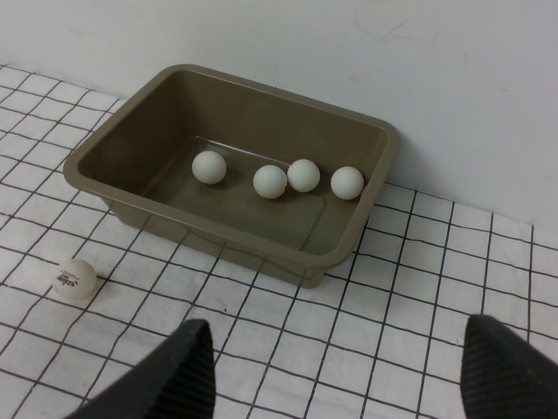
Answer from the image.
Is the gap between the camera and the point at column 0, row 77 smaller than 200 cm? Yep.
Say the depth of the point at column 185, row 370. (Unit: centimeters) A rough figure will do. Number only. 10
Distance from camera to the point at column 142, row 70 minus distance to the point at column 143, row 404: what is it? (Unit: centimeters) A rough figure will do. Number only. 64
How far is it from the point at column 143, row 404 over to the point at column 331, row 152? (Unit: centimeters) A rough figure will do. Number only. 58
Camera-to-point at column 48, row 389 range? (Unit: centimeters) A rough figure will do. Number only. 50
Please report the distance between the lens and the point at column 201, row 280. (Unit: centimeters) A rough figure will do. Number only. 57
